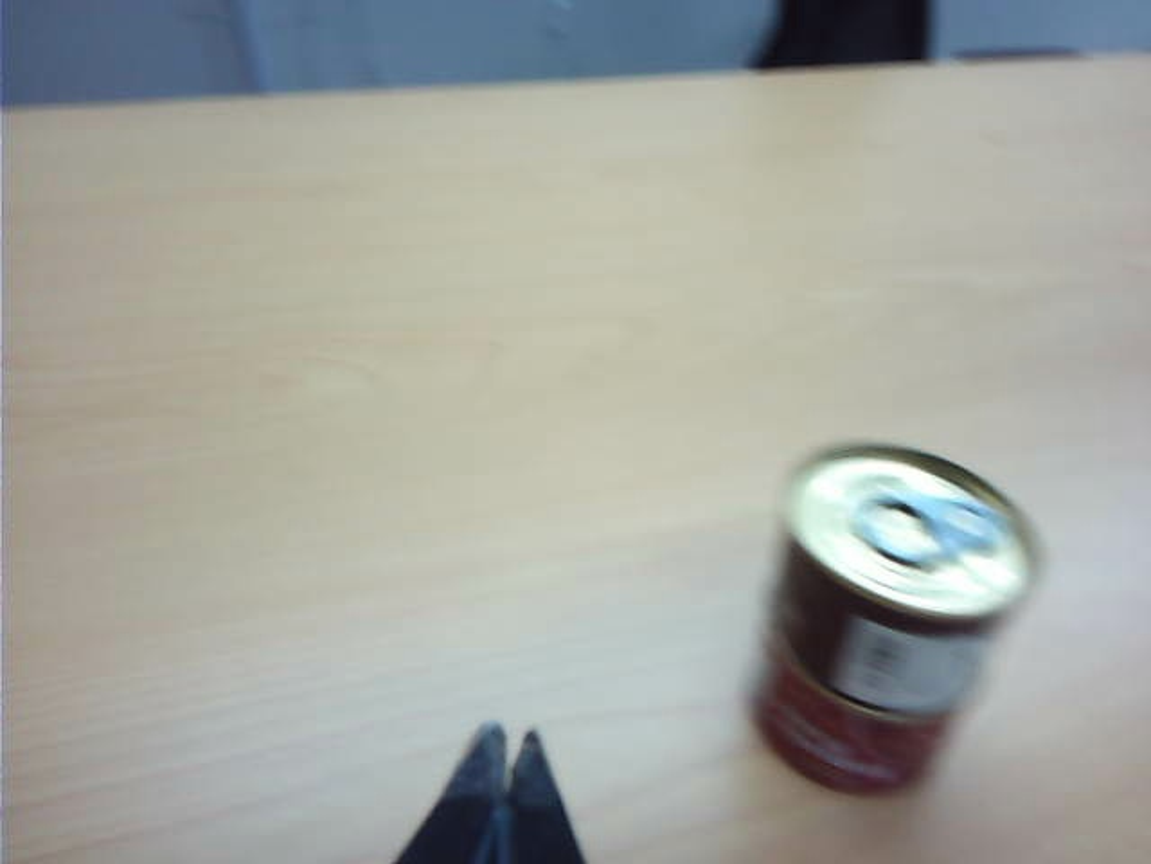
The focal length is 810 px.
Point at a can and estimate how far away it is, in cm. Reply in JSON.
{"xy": [909, 557], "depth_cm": 18.3}
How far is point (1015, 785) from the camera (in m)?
0.218
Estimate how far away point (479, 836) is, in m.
0.079
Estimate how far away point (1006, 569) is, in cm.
18.1
